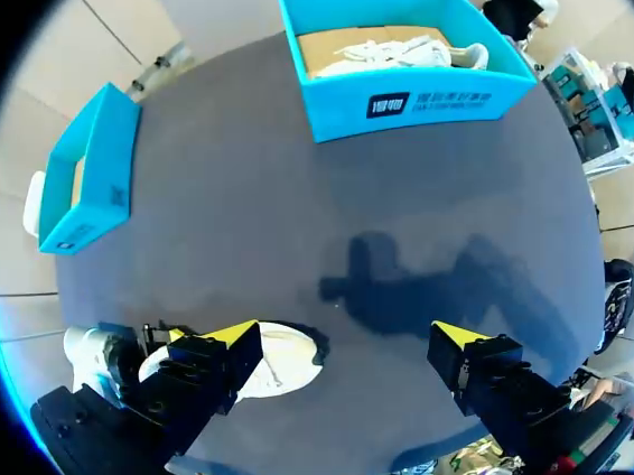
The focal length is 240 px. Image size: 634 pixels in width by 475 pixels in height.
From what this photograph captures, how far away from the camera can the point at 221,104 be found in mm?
378

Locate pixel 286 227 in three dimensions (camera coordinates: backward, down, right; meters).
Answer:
(-0.341, -0.014, -0.045)

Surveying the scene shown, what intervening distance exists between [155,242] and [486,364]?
476 mm

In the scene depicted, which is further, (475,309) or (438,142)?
(438,142)

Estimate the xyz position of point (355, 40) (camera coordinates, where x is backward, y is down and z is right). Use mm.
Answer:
(-359, -408, 64)

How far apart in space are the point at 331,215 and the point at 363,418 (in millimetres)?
336

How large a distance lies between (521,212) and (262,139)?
47.2 cm

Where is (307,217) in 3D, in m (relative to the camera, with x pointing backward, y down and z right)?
(-0.339, -0.028, -0.014)

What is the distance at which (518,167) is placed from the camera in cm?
31.0

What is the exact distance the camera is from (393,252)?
1.059 feet

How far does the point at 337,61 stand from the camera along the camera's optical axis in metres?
0.36

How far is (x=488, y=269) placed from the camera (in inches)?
11.94

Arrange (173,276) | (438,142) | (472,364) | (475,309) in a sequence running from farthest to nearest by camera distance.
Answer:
(173,276)
(438,142)
(475,309)
(472,364)

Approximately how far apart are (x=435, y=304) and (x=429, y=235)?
0.10 m

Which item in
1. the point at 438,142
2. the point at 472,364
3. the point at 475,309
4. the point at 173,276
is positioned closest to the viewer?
the point at 472,364

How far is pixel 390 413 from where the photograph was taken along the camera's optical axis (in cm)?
29.7

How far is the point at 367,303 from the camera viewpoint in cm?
32.0

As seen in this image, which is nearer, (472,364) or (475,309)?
(472,364)

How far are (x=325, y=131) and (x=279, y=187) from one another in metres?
0.11

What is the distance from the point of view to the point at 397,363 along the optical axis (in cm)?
30.6

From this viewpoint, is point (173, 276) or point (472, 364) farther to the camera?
point (173, 276)

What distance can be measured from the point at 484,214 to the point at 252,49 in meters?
0.57

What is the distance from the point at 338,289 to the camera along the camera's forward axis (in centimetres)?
32.6
